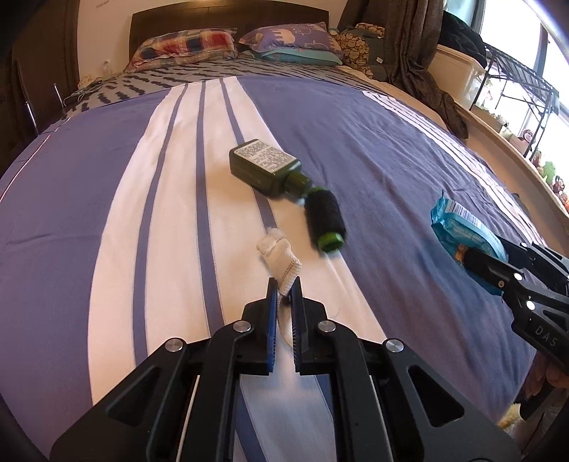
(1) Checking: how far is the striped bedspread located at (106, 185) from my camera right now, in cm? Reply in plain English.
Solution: Seen from the camera, the striped bedspread located at (106, 185) lies at a depth of 19 cm.
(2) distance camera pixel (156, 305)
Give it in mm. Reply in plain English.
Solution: The z-distance from the camera to pixel (156, 305) is 119 mm.
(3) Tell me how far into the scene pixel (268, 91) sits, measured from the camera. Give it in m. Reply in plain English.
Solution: Pixel (268, 91) lies at roughly 0.44 m from the camera.
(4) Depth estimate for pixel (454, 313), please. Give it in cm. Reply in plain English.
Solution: The distance between the lens and pixel (454, 313) is 13 cm.
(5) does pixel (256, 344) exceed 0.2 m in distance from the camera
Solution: No.
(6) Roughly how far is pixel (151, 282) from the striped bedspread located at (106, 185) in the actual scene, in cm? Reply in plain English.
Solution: Between pixel (151, 282) and the striped bedspread located at (106, 185), the distance is 15 cm.
